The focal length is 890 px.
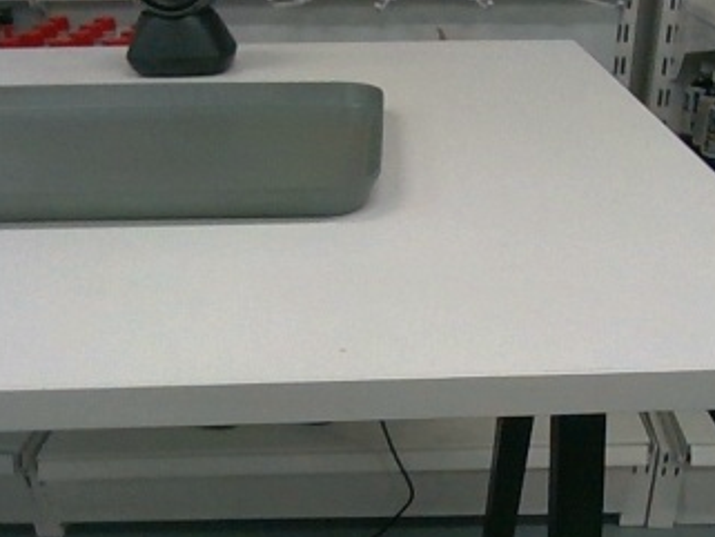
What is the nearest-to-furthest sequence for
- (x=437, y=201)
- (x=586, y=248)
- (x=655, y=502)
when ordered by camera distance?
(x=586, y=248)
(x=437, y=201)
(x=655, y=502)

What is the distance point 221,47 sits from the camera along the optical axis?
2.848 ft

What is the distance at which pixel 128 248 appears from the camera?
1.639 feet

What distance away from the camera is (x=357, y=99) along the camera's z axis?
2.386 feet

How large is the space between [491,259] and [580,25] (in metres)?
1.065

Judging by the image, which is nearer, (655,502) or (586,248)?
(586,248)

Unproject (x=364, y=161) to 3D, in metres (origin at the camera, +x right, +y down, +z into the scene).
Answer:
(0.005, -0.071, 0.617)

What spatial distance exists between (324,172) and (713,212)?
0.249 metres

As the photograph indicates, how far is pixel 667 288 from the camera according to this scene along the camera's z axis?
0.431 metres

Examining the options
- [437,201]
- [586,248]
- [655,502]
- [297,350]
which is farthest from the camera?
[655,502]

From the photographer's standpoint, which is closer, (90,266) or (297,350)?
(297,350)

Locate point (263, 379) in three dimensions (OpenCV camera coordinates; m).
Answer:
(-0.038, 0.046, 0.369)

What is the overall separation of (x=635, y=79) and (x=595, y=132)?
863 mm

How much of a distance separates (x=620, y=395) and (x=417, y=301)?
110 millimetres

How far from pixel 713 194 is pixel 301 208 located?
25.6cm

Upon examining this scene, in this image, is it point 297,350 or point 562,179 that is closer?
point 297,350

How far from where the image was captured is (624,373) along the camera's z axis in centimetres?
35.8

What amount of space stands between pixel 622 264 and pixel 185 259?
0.754 feet

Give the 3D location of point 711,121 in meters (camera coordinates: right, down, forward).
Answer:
(0.516, -0.214, 1.292)

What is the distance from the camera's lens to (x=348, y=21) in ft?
4.748

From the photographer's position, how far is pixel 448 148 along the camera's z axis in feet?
2.140

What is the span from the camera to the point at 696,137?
1.374m

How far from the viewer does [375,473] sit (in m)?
1.283
